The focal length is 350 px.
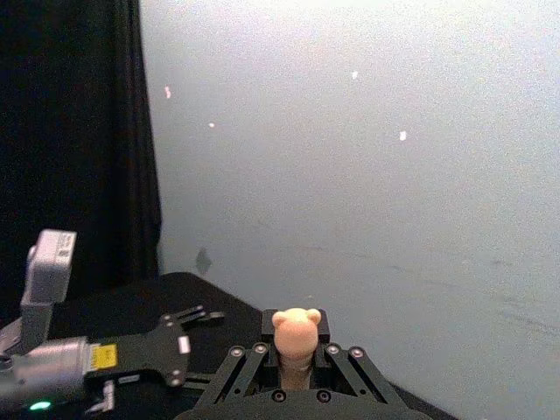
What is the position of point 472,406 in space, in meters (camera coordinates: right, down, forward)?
(0.252, 0.254, 0.441)

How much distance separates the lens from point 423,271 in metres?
0.465

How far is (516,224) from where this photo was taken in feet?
1.249

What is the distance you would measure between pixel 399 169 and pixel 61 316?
68.6 centimetres

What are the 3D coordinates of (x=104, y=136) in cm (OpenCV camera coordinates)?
(-44.9, -19.3, 88.9)

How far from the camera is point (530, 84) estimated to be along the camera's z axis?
0.352m

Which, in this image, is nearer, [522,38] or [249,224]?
[522,38]

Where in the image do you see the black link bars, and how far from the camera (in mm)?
(232, 372), 120 mm

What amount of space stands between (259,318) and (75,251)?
53.9cm

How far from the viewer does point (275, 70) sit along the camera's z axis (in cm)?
59.7

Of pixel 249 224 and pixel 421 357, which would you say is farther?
pixel 249 224

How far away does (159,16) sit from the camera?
831 millimetres

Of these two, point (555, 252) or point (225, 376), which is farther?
point (555, 252)

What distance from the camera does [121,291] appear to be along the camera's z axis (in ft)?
2.556

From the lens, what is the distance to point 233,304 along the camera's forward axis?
29.12 inches

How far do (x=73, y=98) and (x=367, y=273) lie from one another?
786 mm

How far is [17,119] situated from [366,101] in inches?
29.62

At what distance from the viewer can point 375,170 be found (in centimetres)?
49.3
